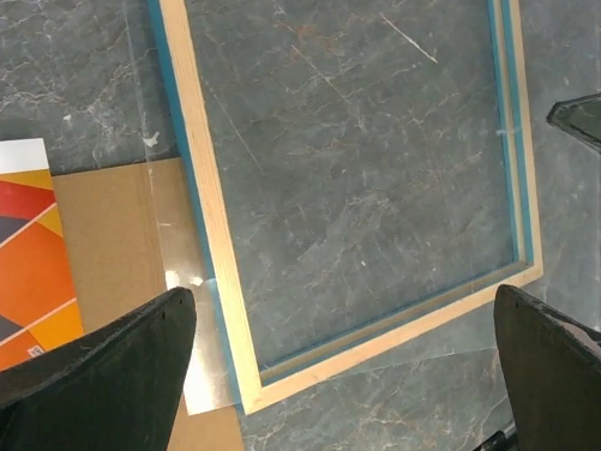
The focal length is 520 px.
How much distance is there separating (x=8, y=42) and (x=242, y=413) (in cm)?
26.4

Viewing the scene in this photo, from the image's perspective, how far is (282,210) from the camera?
0.37 m

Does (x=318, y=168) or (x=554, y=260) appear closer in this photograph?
(x=318, y=168)

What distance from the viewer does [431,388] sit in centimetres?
45.7

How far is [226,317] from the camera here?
0.33 meters

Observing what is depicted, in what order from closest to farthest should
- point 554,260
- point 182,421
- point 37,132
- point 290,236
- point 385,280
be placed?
point 37,132 → point 182,421 → point 290,236 → point 385,280 → point 554,260

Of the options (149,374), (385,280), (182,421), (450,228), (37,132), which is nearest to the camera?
(149,374)

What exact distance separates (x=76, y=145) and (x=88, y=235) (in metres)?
0.05

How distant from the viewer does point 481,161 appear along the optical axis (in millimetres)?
477

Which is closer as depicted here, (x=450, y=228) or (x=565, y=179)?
(x=450, y=228)

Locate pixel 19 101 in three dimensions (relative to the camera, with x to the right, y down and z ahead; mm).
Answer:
(-148, -66, 289)

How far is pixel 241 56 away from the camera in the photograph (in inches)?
13.81

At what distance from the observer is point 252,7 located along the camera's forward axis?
0.35m

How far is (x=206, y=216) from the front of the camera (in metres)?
0.32

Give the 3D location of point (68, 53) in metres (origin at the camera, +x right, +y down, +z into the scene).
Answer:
(-0.127, -0.095, 0.300)

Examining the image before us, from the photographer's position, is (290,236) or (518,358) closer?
(518,358)

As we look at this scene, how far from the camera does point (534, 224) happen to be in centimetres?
51.2

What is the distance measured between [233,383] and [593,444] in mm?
287

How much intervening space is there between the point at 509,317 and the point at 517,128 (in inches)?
16.60

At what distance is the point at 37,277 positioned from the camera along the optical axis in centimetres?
29.2

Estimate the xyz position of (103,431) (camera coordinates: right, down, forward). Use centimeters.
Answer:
(-3.5, 3.7, 9.7)

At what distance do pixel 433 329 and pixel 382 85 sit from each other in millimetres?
216

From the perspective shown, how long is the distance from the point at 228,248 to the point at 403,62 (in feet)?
0.71
